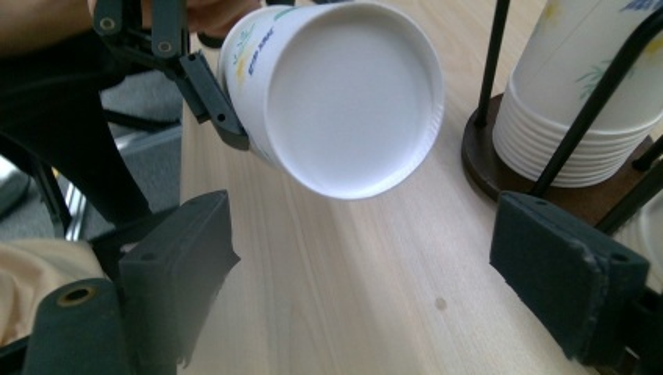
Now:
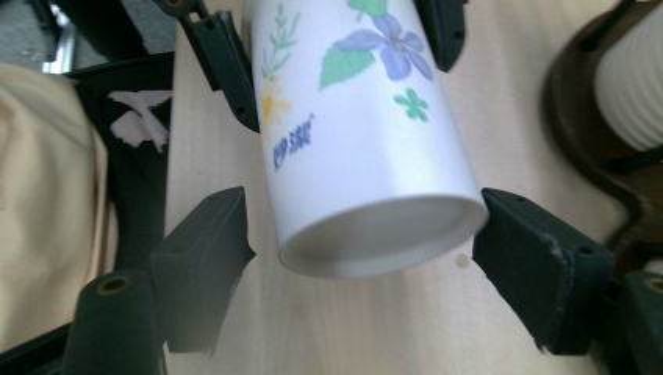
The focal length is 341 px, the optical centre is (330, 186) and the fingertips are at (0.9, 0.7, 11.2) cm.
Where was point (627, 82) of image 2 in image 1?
[509, 138]
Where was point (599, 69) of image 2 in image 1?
[493, 137]
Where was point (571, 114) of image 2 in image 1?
[485, 169]
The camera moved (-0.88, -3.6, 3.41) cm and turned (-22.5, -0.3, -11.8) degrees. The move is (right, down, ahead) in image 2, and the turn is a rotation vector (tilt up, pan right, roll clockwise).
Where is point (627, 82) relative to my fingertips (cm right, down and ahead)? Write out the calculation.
In image 1: (509, 138)
Lens distortion: small
With the camera's turn undone = (509, 138) rotated by (22.5, 0.3, 11.8) degrees = (555, 32)
Shift in x = 555 - 627 = -72 px
Pixels from centre = 555 - 330 = 225 px
Depth = (focal length * move right - pixels from centre * move ahead) / shift = (341 * (-0.88) - 225 * 3.41) / (-72) = (-300.08 - 767.25) / (-72) = -1067.33 / (-72) = 14.8 cm
Right of the camera = (x - centre x) * depth / focal length = (627 - 330) * 14.8 / 341 = 12.9 cm
Down from the camera = (y - centre y) * depth / focal length = (82 - 186) * 14.8 / 341 = -4.5 cm
From the fingertips = (right, down, depth) - fingertips = (12.9, -4.5, 14.8) - (0.9, 0.7, 11.2) = (12.0, -5.2, 3.6) cm
Would closing now pinch that exact spot? no
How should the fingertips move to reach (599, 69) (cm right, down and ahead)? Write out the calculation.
In image 1: (493, 137)
Lens distortion: small
With the camera's turn undone = (493, 137) rotated by (22.5, 0.3, 11.8) degrees = (538, 27)
Shift in x = 538 - 599 = -61 px
Pixels from centre = 538 - 330 = 208 px
Depth = (focal length * move right - pixels from centre * move ahead) / shift = (341 * (-0.88) - 208 * 3.41) / (-61) = (-300.08 - 709.28) / (-61) = -1009.36 / (-61) = 16.5 cm
Right of the camera = (x - centre x) * depth / focal length = (599 - 330) * 16.5 / 341 = 13.0 cm
Down from the camera = (y - centre y) * depth / focal length = (69 - 186) * 16.5 / 341 = -5.7 cm
From the fingertips = (right, down, depth) - fingertips = (13.0, -5.7, 16.5) - (0.9, 0.7, 11.2) = (12.1, -6.4, 5.3) cm
Would closing now pinch that exact spot? no
